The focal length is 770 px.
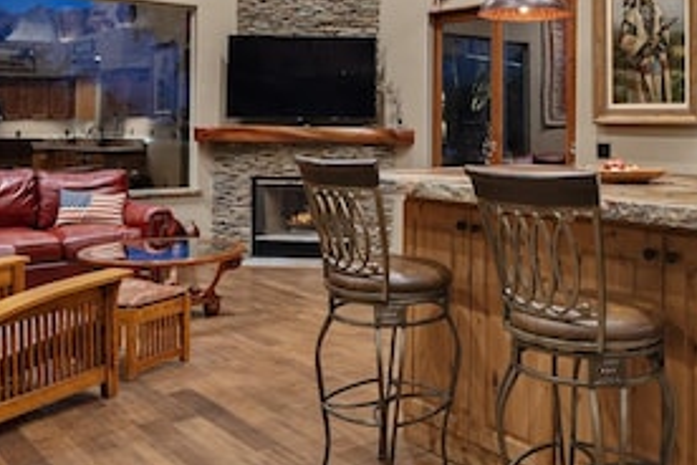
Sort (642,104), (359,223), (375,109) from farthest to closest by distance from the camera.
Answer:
(375,109) > (642,104) > (359,223)

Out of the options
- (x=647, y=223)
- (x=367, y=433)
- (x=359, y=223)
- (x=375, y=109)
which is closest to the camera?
(x=647, y=223)

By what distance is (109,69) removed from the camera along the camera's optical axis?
721cm

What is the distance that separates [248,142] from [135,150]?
1010 mm

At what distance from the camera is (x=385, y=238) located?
2490mm

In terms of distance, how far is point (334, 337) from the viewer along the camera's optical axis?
16.1ft

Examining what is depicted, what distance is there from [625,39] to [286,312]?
3009 mm

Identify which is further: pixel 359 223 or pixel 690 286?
pixel 359 223

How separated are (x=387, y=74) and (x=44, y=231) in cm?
309

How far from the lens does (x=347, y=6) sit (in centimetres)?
714

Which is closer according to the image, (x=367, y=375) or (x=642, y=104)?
(x=367, y=375)

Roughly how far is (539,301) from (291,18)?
5770 mm

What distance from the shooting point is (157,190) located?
7272 millimetres

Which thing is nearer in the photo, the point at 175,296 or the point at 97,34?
the point at 175,296

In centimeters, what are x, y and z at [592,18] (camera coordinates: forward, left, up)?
(517, -173, 151)

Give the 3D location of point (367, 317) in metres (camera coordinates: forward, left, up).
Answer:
(5.31, -0.15, -0.54)

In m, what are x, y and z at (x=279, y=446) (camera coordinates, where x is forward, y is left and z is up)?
(3.35, 0.25, -0.84)

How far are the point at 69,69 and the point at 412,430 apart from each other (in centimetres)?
510

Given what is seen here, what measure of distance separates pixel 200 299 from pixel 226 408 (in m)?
1.75

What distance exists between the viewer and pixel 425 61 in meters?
6.69

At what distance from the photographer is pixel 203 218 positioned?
7.51 meters

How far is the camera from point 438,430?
317 centimetres

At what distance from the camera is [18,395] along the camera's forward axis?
365 cm
